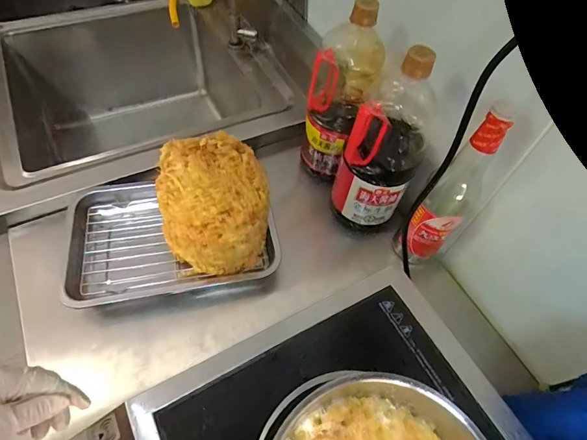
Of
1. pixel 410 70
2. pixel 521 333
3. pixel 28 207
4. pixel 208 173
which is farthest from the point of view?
pixel 28 207

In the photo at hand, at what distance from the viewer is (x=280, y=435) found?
28.0 cm

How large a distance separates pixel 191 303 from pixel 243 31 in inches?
24.52

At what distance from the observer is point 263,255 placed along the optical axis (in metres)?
0.589

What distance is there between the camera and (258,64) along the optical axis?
90.7 cm

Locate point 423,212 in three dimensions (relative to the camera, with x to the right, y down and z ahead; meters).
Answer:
(0.181, -0.010, 0.524)

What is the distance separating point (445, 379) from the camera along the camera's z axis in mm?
423

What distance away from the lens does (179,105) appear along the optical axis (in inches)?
47.50

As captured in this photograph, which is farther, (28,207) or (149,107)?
(149,107)

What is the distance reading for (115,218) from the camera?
2.031ft

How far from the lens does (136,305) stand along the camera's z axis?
56.7cm

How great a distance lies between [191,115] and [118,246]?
29.38 inches

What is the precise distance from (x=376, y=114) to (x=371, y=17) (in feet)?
0.452

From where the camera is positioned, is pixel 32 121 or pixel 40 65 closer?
pixel 40 65

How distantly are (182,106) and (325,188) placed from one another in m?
0.721

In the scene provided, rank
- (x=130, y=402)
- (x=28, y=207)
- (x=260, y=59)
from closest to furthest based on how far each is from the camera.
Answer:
(x=130, y=402) < (x=28, y=207) < (x=260, y=59)

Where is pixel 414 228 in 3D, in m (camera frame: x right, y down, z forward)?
(0.176, 0.013, 0.549)

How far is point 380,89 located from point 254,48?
0.492 meters

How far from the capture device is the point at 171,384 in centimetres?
39.4

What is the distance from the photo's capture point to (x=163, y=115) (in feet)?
3.962

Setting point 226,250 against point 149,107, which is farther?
point 149,107

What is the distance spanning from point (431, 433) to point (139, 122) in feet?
3.828

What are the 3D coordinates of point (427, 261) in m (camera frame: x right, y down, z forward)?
(0.232, 0.071, 0.653)
